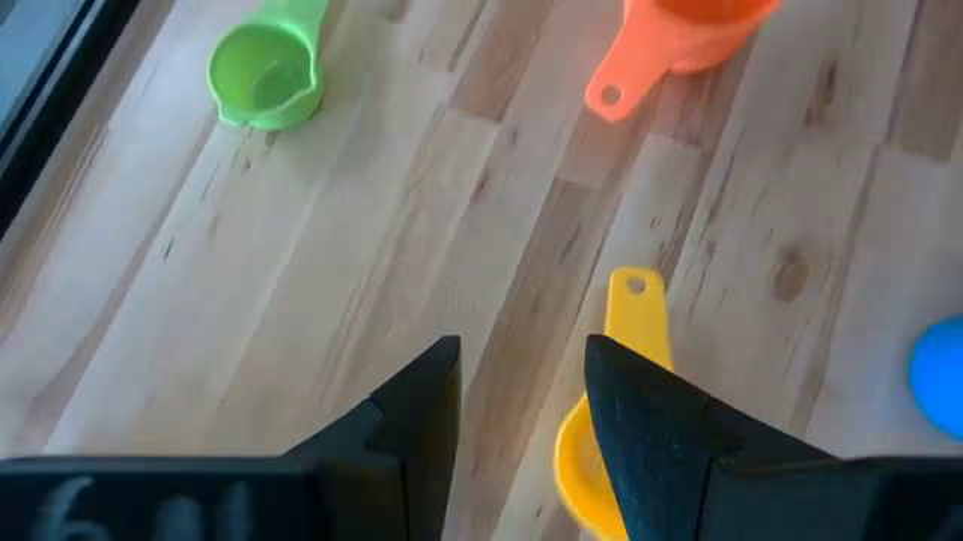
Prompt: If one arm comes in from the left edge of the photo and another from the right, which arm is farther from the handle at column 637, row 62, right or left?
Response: Left

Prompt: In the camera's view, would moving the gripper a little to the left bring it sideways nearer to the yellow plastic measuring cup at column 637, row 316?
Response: No

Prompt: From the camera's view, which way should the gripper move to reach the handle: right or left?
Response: Right

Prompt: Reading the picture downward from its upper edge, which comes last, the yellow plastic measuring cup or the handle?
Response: The yellow plastic measuring cup

